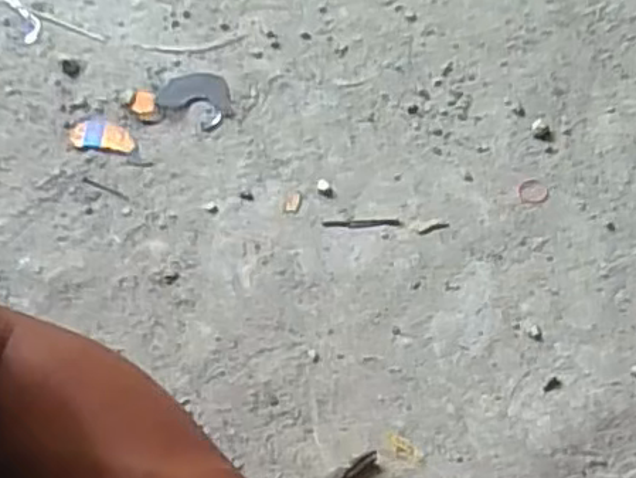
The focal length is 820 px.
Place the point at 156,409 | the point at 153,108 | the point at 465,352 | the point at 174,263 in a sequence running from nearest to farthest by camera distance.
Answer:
the point at 156,409
the point at 465,352
the point at 174,263
the point at 153,108

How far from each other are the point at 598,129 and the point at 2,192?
2.010 feet

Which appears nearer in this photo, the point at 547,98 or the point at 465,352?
the point at 465,352

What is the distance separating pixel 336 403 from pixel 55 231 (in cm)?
33.0

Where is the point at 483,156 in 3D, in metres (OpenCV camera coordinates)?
(0.174, -0.085, 0.840)

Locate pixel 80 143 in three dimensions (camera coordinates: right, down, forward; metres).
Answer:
(-0.245, -0.098, 0.882)

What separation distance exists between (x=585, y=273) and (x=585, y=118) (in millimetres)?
191

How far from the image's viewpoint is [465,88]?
2.920ft

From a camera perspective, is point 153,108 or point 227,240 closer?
point 227,240

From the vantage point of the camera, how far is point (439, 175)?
827 mm

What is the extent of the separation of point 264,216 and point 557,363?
0.317 meters

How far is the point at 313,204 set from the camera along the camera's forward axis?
82.1cm

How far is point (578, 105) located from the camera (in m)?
0.858

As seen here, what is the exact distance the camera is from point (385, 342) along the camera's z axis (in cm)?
72.8

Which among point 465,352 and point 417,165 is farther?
point 417,165

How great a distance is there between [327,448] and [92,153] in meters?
0.402

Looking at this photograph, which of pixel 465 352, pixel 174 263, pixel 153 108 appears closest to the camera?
pixel 465 352

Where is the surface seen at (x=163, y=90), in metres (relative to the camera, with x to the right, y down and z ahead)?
(-0.163, -0.159, 0.902)

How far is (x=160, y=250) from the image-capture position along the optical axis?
807 millimetres

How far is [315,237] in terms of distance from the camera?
31.44 inches

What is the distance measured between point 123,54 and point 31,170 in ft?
0.567

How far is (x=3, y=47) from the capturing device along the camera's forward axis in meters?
0.942

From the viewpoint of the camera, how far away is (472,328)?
0.726 meters
